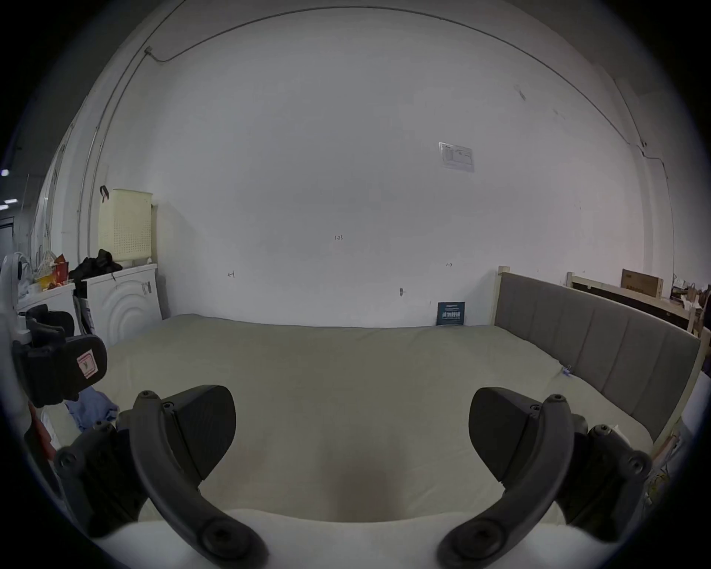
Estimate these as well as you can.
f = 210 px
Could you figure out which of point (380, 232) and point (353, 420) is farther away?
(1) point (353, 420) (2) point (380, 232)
2
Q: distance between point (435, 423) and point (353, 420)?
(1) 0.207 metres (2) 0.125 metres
1
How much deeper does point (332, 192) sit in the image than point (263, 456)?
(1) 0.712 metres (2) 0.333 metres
1
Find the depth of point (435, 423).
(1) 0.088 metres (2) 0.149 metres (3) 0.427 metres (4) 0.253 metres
3
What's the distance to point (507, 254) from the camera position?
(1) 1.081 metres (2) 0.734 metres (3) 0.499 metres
1
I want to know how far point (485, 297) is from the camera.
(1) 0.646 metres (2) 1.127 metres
2
